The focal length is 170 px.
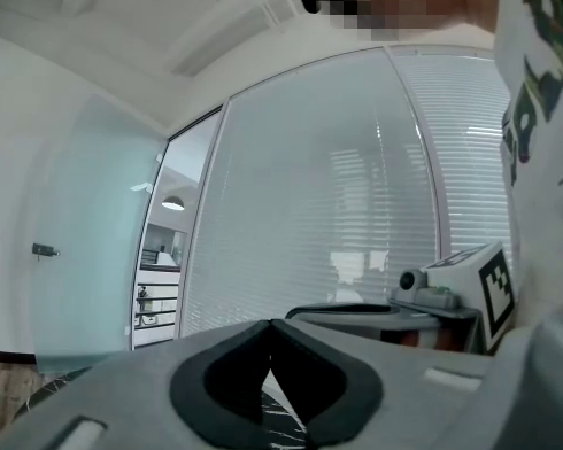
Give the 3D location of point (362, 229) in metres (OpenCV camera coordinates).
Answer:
(0.272, 0.011, 0.557)

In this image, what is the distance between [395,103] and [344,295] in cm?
81.5

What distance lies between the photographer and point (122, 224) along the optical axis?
1200 mm

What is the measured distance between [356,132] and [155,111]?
2000 mm

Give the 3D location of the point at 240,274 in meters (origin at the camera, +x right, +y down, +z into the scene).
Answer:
(-0.176, 0.216, 0.716)

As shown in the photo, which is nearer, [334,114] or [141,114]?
[334,114]

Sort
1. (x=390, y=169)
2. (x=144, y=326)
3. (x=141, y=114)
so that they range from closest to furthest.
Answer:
(x=390, y=169) → (x=141, y=114) → (x=144, y=326)

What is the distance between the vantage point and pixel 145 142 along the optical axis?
136.7cm

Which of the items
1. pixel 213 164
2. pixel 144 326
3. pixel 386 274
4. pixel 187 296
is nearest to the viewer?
pixel 386 274

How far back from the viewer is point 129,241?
1.254m

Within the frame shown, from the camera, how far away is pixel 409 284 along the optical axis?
13.1 centimetres

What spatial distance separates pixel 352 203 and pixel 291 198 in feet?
0.790

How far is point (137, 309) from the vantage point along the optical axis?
4.896ft

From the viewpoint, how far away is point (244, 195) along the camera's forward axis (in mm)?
825

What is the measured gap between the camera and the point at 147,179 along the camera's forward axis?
142.3 cm

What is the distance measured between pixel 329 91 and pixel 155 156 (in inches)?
66.31

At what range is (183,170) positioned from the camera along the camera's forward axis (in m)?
2.075

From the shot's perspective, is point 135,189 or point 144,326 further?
point 144,326

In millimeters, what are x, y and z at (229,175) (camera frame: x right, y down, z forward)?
(-284, -278, 915)

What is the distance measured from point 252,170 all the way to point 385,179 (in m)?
0.596

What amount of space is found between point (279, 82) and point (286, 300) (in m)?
1.268

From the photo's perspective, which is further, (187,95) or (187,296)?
(187,95)

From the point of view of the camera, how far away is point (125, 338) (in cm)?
108.3
